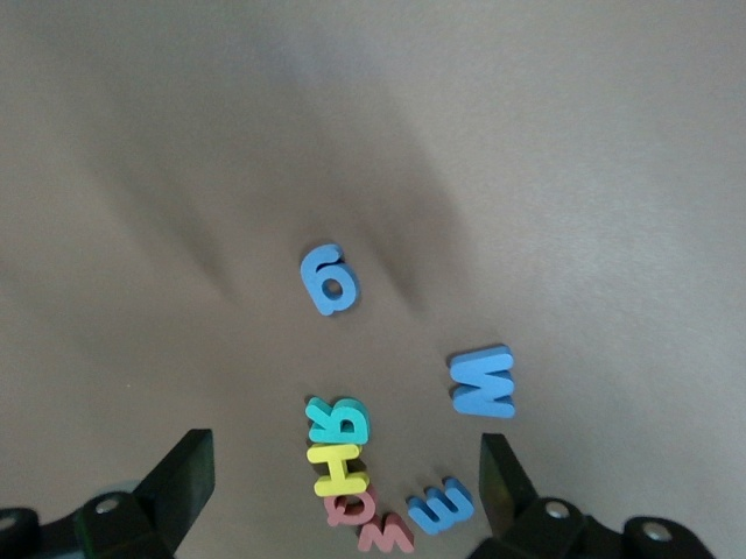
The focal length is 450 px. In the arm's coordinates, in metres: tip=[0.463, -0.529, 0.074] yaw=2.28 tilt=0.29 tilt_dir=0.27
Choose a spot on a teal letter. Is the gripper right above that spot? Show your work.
Teal letter: at (337, 422)
Where the gripper would land: (376, 349)
Gap right in the image ≈ -0.022 m
Gap up in the image ≈ -0.043 m
Image right, in the arm's axes = (cos(yaw), sin(yaw)) = (cos(2.28), sin(2.28)) = (-0.651, 0.759)
Image up, in the arm's axes = (-sin(yaw), cos(yaw)) = (-0.759, -0.651)
Move = gap right × image right + gap up × image up = -0.022 × (-0.651, 0.759) + (-0.043) × (-0.759, -0.651) = (0.047, 0.011) m
Goal = tip + move = (0.463, -0.529) + (0.047, 0.011) = (0.510, -0.518) m
Length of the move = √(0.047² + 0.011²) = 0.048 m
Lined up (within 0.02 m)? 0.048 ≥ 0.02, so no
